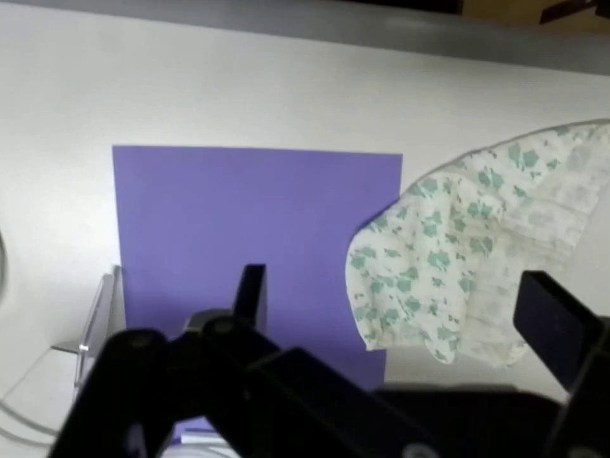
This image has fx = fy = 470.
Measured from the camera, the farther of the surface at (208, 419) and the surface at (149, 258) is the surface at (149, 258).
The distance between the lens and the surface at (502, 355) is 46.1 centimetres.
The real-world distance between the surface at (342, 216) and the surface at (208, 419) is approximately 32.6 centimetres.
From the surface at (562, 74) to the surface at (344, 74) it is 19.1 centimetres.
